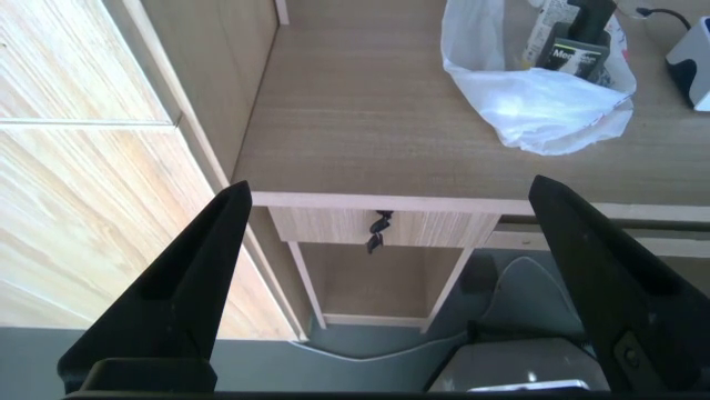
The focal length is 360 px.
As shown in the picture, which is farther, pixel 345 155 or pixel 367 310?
pixel 367 310

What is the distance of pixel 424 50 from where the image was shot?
21.16 inches

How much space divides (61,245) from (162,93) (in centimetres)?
36.5

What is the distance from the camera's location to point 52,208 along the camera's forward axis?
0.41 m

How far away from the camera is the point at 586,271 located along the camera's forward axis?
10.1cm

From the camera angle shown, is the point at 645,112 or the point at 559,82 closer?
the point at 559,82

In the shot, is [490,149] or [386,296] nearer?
[490,149]

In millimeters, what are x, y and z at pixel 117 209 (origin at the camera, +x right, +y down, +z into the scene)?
(-271, 1, 411)

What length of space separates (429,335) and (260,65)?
0.81 metres

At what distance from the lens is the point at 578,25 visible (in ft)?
1.24

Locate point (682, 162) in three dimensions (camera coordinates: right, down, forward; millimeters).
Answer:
(377, -53, 425)

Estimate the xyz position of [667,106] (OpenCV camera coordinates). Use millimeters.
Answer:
(405, -133, 478)

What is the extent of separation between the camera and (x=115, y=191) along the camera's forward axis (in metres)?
0.38

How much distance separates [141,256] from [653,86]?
0.75 meters

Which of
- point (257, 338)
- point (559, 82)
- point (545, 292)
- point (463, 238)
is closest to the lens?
point (559, 82)

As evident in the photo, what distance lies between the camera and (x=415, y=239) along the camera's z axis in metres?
0.50

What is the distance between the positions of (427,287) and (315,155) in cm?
58.3

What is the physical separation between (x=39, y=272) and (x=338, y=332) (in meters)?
0.67

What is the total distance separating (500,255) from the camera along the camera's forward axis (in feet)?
3.72

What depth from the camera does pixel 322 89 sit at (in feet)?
1.60

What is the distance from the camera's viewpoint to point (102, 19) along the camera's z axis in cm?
22.1

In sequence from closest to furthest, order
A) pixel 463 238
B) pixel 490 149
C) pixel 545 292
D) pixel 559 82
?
pixel 559 82 → pixel 490 149 → pixel 463 238 → pixel 545 292

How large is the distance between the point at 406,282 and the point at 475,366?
0.26 metres
